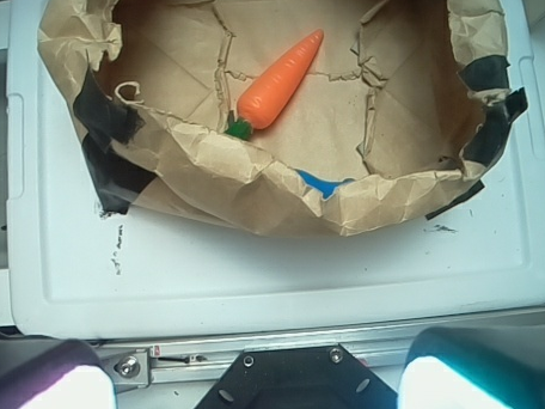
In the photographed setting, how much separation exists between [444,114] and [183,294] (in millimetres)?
229

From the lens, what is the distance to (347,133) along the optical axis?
11.90 inches

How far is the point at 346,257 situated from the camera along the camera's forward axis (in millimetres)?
288

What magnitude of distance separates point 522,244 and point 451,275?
0.203 feet

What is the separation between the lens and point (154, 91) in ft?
0.972

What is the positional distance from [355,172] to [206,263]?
0.423ft

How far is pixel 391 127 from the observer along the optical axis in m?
0.302

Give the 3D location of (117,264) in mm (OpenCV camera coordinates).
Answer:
(-113, 44, 279)

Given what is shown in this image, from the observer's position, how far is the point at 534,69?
1.027 ft

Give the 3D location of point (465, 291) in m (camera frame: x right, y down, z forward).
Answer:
(0.141, 0.063, 0.290)

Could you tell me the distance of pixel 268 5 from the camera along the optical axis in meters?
0.313

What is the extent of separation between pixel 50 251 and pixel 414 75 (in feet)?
0.991

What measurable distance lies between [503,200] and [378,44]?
0.496 ft

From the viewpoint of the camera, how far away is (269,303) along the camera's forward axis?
281 mm

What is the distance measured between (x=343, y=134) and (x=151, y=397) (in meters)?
0.242

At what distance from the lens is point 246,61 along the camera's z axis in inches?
12.04

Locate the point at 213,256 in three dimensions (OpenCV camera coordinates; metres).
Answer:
(-0.043, 0.037, 0.283)

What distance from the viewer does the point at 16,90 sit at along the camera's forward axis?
28.9 centimetres
